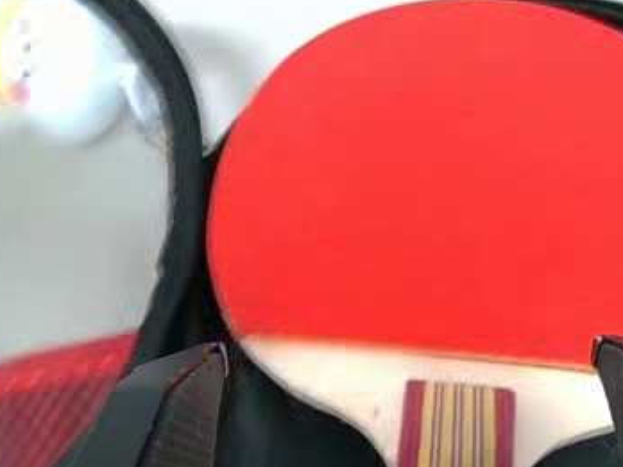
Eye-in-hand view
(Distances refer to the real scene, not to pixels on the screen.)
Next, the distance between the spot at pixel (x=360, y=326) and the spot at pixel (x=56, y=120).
0.159 m
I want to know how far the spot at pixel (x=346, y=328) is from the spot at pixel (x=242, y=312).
0.027 m
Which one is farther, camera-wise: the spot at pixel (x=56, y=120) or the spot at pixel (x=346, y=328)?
the spot at pixel (x=56, y=120)
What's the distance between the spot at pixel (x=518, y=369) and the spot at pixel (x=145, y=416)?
0.115 m
